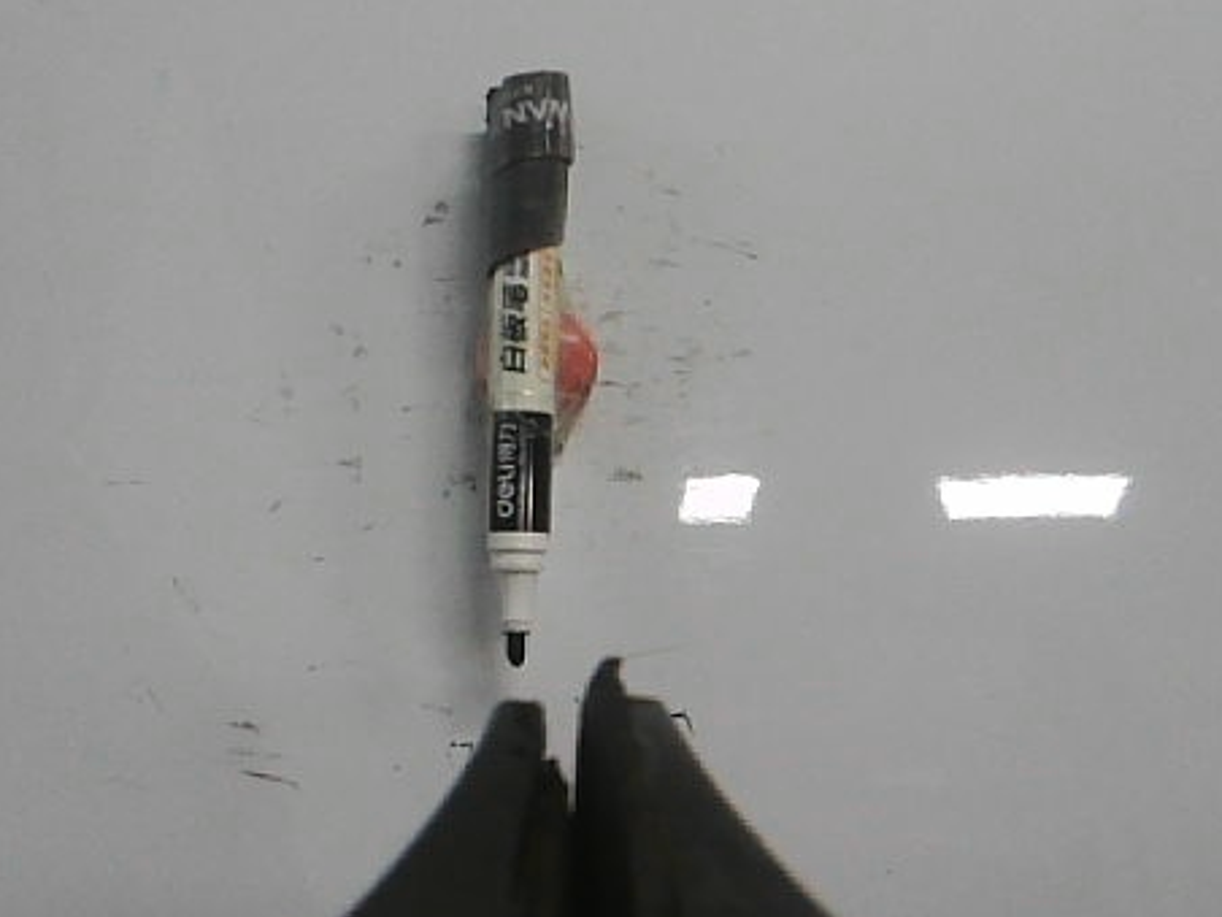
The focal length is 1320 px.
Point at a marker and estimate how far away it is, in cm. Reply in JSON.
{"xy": [533, 104], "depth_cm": 30.6}
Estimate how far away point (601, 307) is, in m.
0.33
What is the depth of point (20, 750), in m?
0.33
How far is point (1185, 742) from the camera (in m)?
0.32
